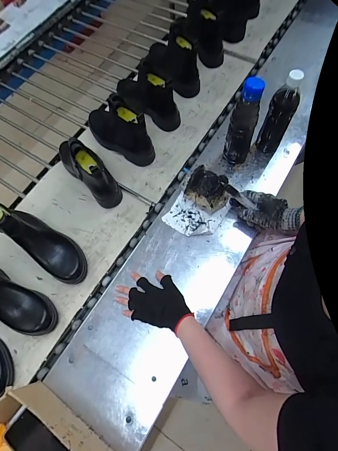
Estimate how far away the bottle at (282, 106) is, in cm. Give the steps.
Edge pixels: (301, 70), (260, 152)
True size ≈ 21.7 cm
Apparent size = √((301 − 260)² + (152 − 70)²) = 92 px
Focal length ≈ 260 px
Depth = focal length × true size ÷ apparent size = 260 × 21.7 ÷ 92 = 61.3 cm
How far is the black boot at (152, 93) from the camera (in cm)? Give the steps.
Edge pixels: (121, 79), (178, 127)
True size ≈ 21.9 cm
Apparent size = √((178 − 121)² + (127 − 79)²) = 75 px
Depth = focal length × true size ÷ apparent size = 260 × 21.9 ÷ 75 = 75.9 cm
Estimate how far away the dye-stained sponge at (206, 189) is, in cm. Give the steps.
Edge pixels: (188, 180), (228, 200)
True size ≈ 10.8 cm
Apparent size = √((228 − 188)² + (200 − 180)²) = 45 px
Depth = focal length × true size ÷ apparent size = 260 × 10.8 ÷ 45 = 62.4 cm
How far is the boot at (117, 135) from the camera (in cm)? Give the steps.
Edge pixels: (90, 112), (154, 160)
True size ≈ 21.9 cm
Apparent size = √((154 − 90)² + (160 − 112)²) = 80 px
Depth = focal length × true size ÷ apparent size = 260 × 21.9 ÷ 80 = 71.2 cm
